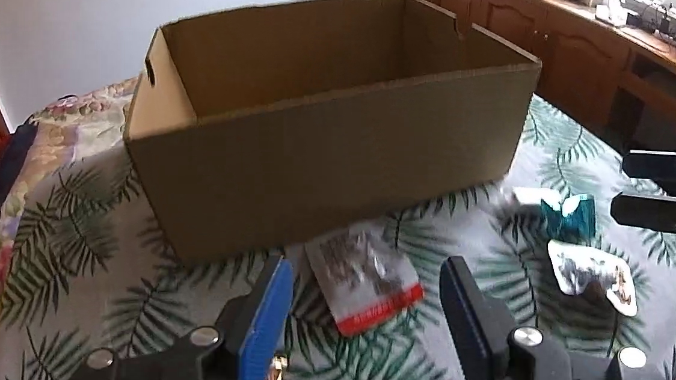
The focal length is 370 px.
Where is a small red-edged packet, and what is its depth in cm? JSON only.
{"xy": [368, 282], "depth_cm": 23.5}
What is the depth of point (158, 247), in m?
0.26
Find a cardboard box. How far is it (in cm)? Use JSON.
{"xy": [278, 125], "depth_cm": 20.1}
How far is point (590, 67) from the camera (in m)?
1.16
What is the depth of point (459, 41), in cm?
35.7
